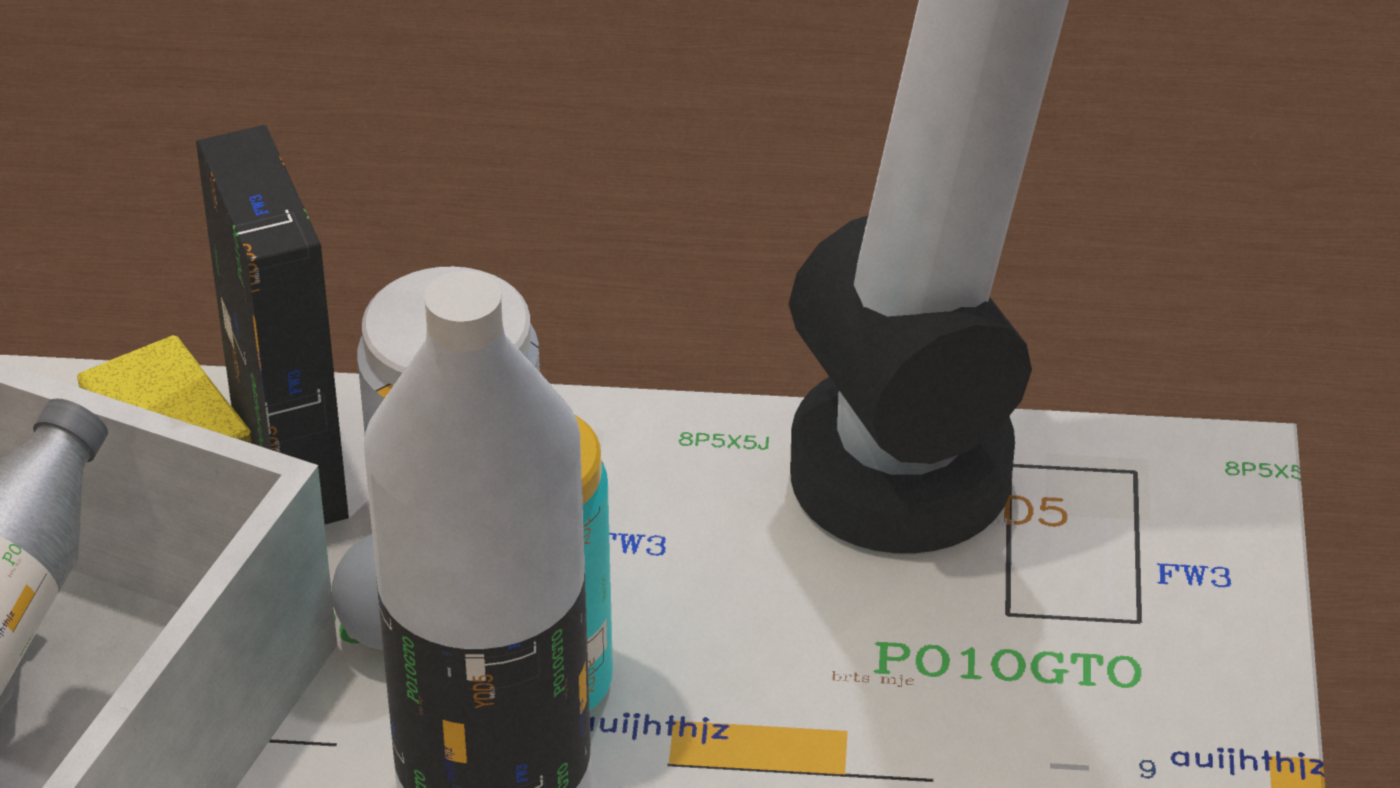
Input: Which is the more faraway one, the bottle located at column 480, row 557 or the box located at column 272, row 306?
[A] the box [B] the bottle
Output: [A]
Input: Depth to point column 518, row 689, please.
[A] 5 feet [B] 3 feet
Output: [A]
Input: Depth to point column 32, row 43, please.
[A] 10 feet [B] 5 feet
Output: [A]
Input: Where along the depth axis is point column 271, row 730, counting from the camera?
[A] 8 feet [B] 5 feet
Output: [B]
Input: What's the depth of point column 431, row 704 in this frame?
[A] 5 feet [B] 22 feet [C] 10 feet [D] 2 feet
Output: [A]
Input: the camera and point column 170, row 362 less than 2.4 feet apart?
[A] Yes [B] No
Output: [B]
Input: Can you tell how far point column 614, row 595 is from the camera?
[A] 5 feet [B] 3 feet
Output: [A]
